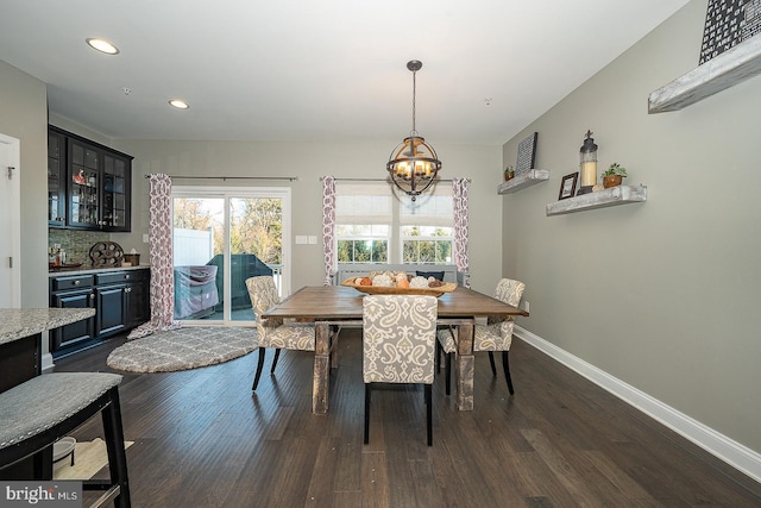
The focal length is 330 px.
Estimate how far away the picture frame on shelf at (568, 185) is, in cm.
316.4
